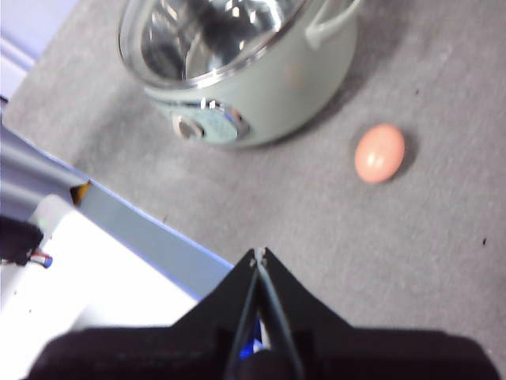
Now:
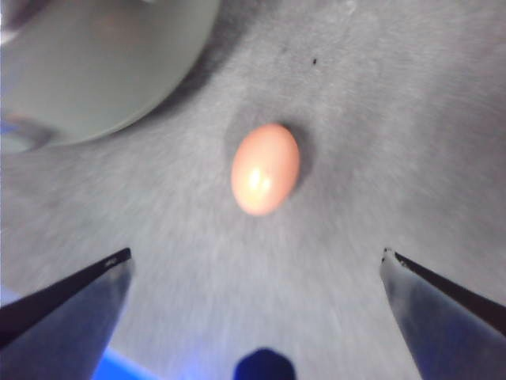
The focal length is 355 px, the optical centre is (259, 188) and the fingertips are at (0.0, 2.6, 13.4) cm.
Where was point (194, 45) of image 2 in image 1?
[331, 88]
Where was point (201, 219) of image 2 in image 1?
[330, 194]
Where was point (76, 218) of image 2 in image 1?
[247, 195]
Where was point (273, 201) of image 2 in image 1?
[384, 175]
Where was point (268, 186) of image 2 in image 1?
[380, 163]
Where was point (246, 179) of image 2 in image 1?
[364, 159]
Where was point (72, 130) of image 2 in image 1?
[260, 128]
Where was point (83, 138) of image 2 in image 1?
[263, 137]
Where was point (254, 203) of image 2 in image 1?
[370, 175]
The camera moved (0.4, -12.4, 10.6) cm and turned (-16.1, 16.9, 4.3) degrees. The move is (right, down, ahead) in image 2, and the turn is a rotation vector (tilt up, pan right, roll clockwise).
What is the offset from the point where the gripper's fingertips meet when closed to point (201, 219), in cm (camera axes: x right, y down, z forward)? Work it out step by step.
Same point in image 1: (330, 194)
Lens distortion: small
Corrected for the turn = (330, 194) rotated by (16.1, -16.9, -4.3) degrees = (221, 90)
Shift in y = 90 - 219 = -129 px
Pixels from centre = 90 - 188 = -98 px
Depth = (focal length × move down - pixels from centre × move ahead) / shift = (355 × (-12.4) - (-98) × 10.6) / (-129) = (-4402 - (-1038.8)) / (-129) = -3363.2 / (-129) = 26.1 cm
Right of the camera = (x - centre x) × depth / focal length = (201 - 259) × 26.1 / 355 = -4.3 cm
Down from the camera = (y - centre y) × depth / focal length = (219 - 188) × 26.1 / 355 = 2.3 cm
From the fingertips = (right, down, depth) - fingertips = (-4.3, 2.3, 26.1) - (0.0, 2.6, 13.4) = (-4.3, -0.3, 12.7) cm
If I closed now, would that point be between the fingertips? no
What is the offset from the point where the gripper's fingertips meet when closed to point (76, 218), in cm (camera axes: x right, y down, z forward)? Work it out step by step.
Same point in image 1: (247, 195)
Lens distortion: small
Corrected for the turn = (247, 195) rotated by (16.1, -16.9, -4.3) degrees = (131, 95)
Shift in y = 95 - 218 = -123 px
Pixels from centre = 95 - 188 = -93 px
Depth = (focal length × move down - pixels from centre × move ahead) / shift = (355 × (-12.4) - (-93) × 10.6) / (-123) = (-4402 - (-985.8)) / (-123) = -3416.2 / (-123) = 27.8 cm
Right of the camera ≈ -14.2 cm
Down from the camera ≈ 2.3 cm
From the fingertips = (right, down, depth) - fingertips = (-14.2, 2.3, 27.8) - (0.0, 2.6, 13.4) = (-14.2, -0.3, 14.4) cm
If I closed now, would that point be between the fingertips? no
